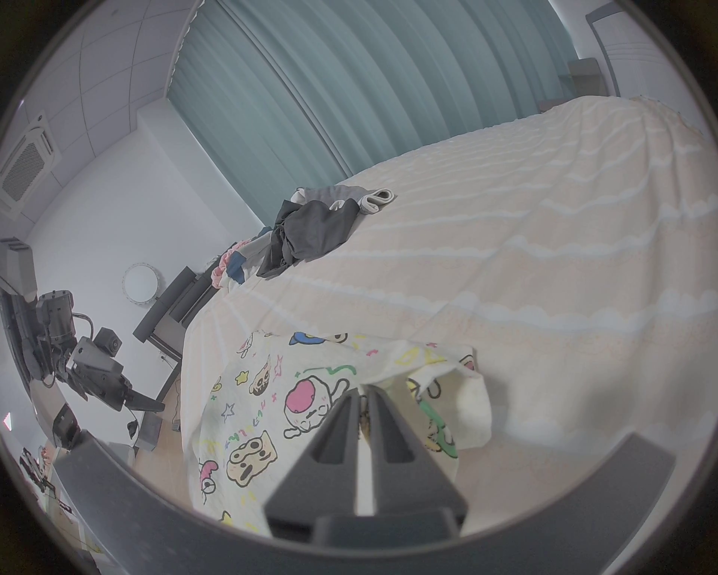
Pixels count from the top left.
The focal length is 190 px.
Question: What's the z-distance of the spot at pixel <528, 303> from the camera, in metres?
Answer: Somewhere near 0.12 metres.

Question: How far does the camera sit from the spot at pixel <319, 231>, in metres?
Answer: Roughly 0.42 metres.

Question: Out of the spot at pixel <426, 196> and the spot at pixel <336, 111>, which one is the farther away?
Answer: The spot at pixel <336, 111>, by depth.

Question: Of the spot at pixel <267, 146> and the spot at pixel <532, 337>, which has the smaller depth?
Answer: Pretty sure it's the spot at pixel <532, 337>.

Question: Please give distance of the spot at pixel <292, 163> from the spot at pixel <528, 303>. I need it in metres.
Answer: My estimate is 1.97 metres.

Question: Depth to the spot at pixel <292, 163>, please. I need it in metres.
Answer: Somewhere near 1.54 metres.

